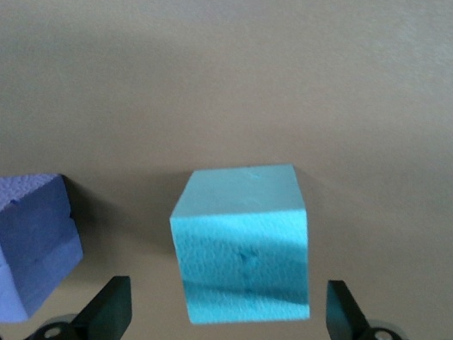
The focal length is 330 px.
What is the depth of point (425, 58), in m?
0.173
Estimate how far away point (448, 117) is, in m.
0.183
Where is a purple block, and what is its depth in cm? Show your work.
Pixel: (27, 247)
Opposite edges: (27, 176), (27, 318)
Size in the image = 318 - 176 = 142 px
Real size ~ 7.9 cm
Distance from the camera = focal length * real size / size in the image = 330 * 7.9 / 142 = 18.4 cm
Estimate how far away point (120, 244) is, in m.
0.217
